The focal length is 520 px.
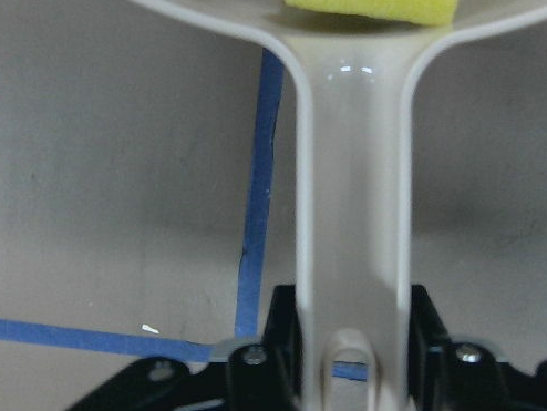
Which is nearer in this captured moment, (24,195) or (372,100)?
(372,100)

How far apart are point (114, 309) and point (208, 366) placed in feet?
0.490

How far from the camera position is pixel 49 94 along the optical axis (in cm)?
23.3

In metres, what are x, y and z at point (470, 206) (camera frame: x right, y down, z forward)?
(0.088, 0.000, 0.226)

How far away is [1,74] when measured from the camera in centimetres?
23.4

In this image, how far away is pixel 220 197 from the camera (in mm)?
234

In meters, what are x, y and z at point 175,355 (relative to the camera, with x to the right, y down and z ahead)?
(-0.046, 0.070, 0.246)

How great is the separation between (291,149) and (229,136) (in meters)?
0.028

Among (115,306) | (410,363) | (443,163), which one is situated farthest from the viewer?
(115,306)

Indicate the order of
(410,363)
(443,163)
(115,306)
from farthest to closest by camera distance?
(115,306), (443,163), (410,363)

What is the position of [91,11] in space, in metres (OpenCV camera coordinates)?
(-0.077, -0.082, 0.226)

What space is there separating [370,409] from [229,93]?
0.468 ft

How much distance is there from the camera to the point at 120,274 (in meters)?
0.243

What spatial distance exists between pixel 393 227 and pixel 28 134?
0.175m

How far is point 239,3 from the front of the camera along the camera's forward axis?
0.570 ft

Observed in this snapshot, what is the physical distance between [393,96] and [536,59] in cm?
11.4

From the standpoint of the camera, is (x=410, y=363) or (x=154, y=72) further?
(x=154, y=72)

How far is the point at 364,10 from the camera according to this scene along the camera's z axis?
0.148 meters

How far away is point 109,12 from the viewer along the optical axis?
0.741ft

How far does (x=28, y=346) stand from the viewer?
0.251 m

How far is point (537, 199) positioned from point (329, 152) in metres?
0.130

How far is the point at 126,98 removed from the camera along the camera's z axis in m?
0.231

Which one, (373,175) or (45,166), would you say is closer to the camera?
(373,175)
